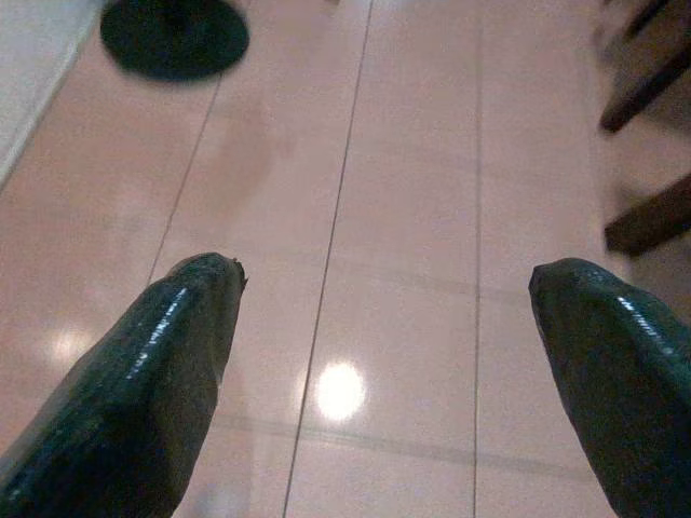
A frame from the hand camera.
Please determine how far apart the spot at (633, 453) and the spot at (358, 336) are. Report lengths in meters. Number only. 0.729
The spot at (294, 430): more than 1 meter from the lens or not? no
Length of the straight line joining the spot at (294, 430) and the spot at (443, 332), in meters? Number only. 0.317
For my depth test, please say which of the spot at (358, 336) and the spot at (203, 421) is the farther object. spot at (358, 336)
Work out how far the spot at (633, 453) is from the camera's viewpoint. Report lengths in meters. Number only. 0.066
